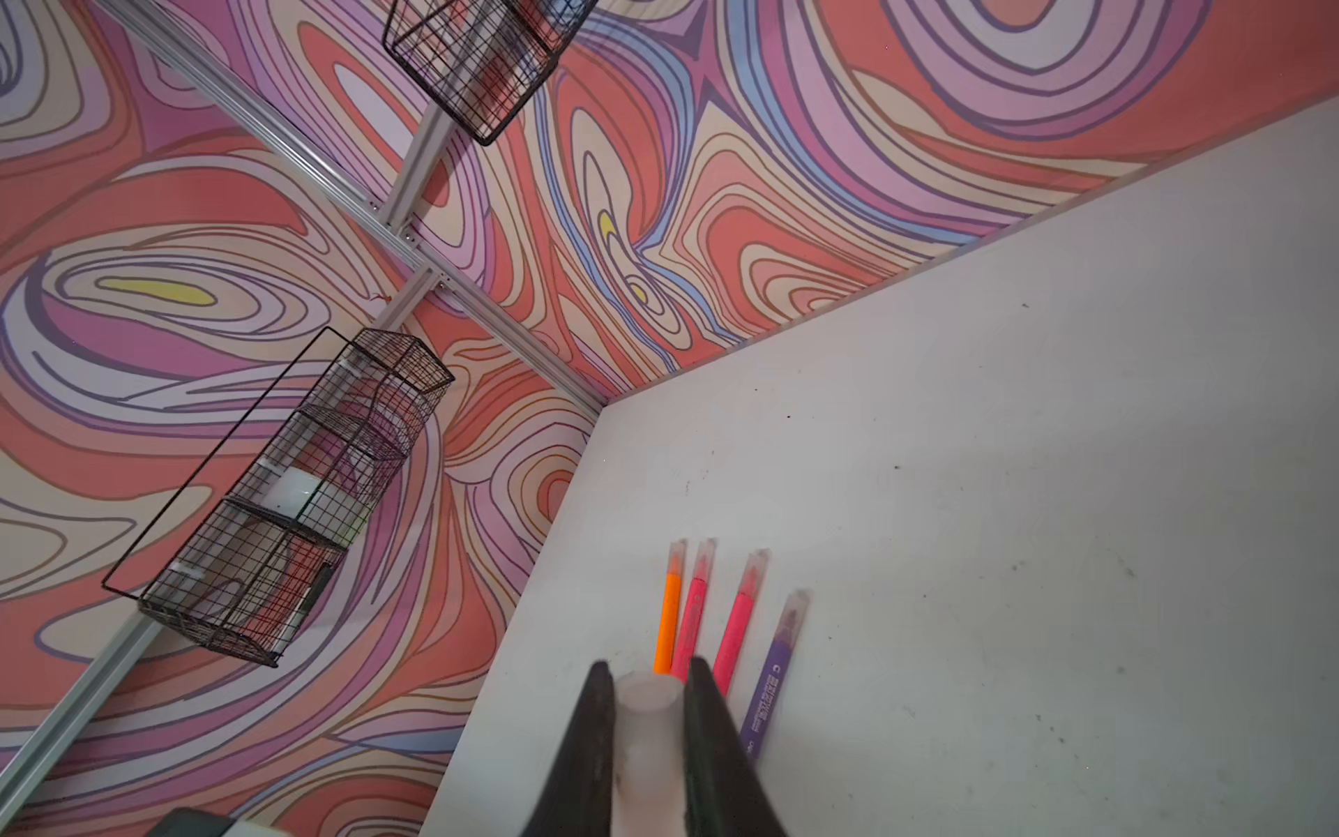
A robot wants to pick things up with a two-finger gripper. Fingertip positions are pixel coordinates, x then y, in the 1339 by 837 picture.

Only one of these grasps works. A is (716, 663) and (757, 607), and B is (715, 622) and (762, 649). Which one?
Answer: B

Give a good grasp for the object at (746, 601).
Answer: [[720, 615], [764, 630]]

